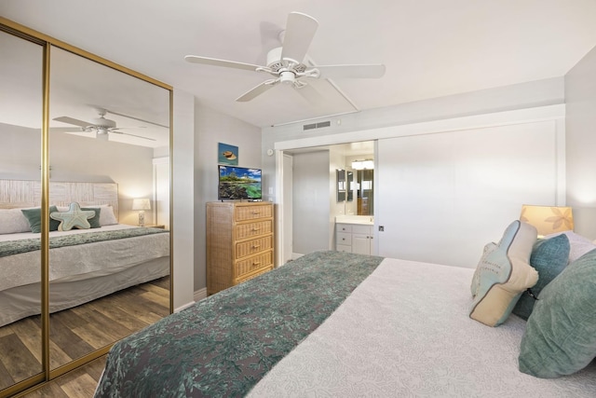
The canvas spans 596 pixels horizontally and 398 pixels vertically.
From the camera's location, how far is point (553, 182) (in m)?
2.39

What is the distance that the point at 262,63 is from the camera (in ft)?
7.00

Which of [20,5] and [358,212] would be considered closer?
[20,5]

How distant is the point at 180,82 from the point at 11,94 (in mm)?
1235

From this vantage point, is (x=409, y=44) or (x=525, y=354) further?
(x=409, y=44)

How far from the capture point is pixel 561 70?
88.7 inches

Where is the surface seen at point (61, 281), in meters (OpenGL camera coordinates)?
(-1.80, -0.62, -1.86)

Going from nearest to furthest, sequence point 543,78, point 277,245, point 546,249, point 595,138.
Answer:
point 546,249 < point 595,138 < point 543,78 < point 277,245

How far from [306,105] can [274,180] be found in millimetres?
1381

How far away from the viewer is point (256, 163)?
415cm

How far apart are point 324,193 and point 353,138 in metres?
1.47

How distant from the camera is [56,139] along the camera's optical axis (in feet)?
5.97

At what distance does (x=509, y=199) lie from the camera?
8.39 feet

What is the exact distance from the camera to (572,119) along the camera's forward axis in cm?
221

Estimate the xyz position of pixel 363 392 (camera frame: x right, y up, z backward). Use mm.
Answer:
(194, -573, -725)

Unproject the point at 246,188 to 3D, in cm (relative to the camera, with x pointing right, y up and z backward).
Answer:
(-72, 14, -342)

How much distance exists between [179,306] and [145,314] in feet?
1.29

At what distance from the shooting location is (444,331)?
105 cm

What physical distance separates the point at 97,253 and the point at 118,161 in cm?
81

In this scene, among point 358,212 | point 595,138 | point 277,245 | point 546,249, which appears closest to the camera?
point 546,249

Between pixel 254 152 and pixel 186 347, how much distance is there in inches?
136

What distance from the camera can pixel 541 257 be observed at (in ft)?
3.61

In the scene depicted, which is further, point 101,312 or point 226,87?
point 226,87
